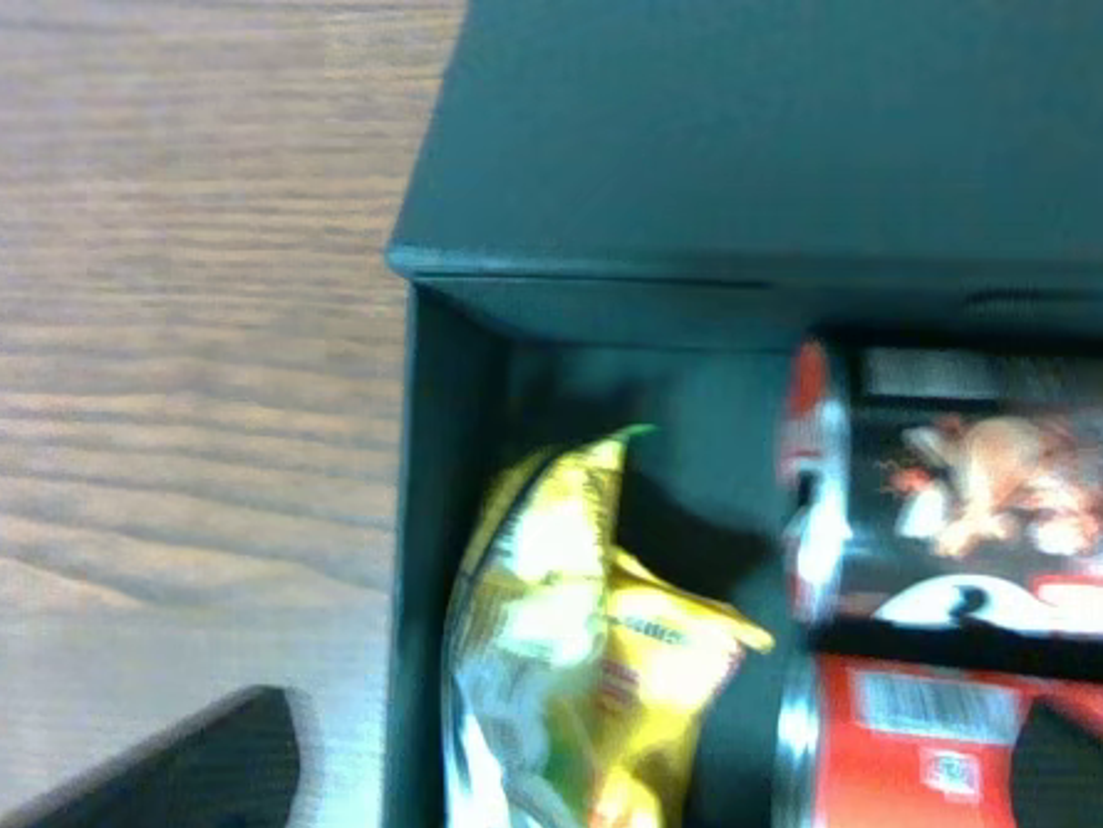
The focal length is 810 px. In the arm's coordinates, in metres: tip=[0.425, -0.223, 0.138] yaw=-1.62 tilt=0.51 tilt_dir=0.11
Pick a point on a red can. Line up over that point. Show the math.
Red can: at (898, 732)
Where the gripper would land: (681, 603)
Offset right in the picture: about 0.046 m
Offset up in the picture: about -0.020 m
Picture right, in the arm's axes = (cos(yaw), sin(yaw)) = (cos(-1.62), sin(-1.62)) = (-0.049, -0.999)
Picture up, in the arm's axes = (-sin(yaw), cos(yaw)) = (0.999, -0.049)
Move = offset right * picture right + offset up * picture up = 0.046 * (-0.049, -0.999) + (-0.020) * (0.999, -0.049) = (-0.022, -0.045) m
New position = tip + move = (0.425, -0.223) + (-0.022, -0.045) = (0.403, -0.268) m
Length of the move = sqrt((-0.022)^2 + (-0.045)^2) = 0.050 m
Already lined up (within 0.02 m)? 0.050 >= 0.02, so no
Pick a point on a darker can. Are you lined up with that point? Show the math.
Darker can: at (1042, 494)
Where the gripper would land: (681, 603)
Offset right in the picture: about 0.073 m
Offset up in the picture: about 0.029 m
Picture right, in the arm's axes = (cos(yaw), sin(yaw)) = (cos(-1.62), sin(-1.62)) = (-0.049, -0.999)
Picture up, in the arm's axes = (-sin(yaw), cos(yaw)) = (0.999, -0.049)
Move = offset right * picture right + offset up * picture up = 0.073 * (-0.049, -0.999) + 0.029 * (0.999, -0.049) = (0.025, -0.074) m
New position = tip + move = (0.425, -0.223) + (0.025, -0.074) = (0.450, -0.297) m
Length of the move = sqrt(0.025^2 + (-0.074)^2) = 0.078 m
Lined up (within 0.02 m)? 0.078 >= 0.02, so no
